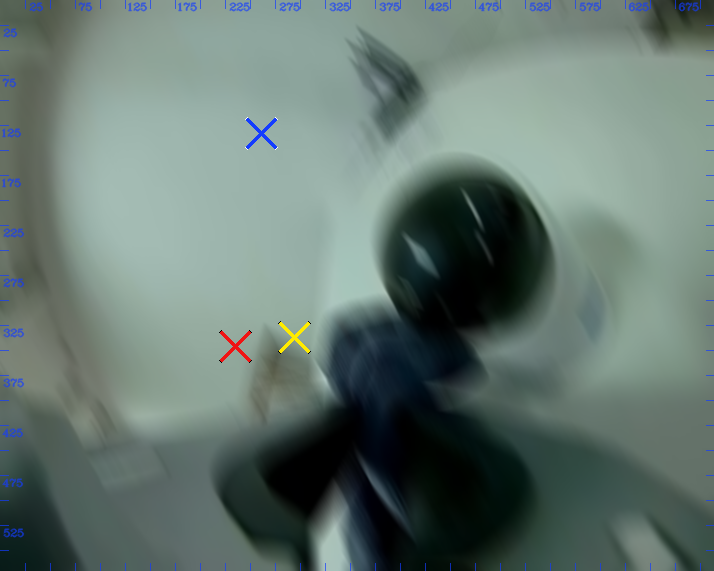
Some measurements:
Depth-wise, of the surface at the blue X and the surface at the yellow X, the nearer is the surface at the blue X.
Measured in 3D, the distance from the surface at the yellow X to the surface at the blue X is 1.141 m.
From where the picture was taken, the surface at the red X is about 1.485 m away.
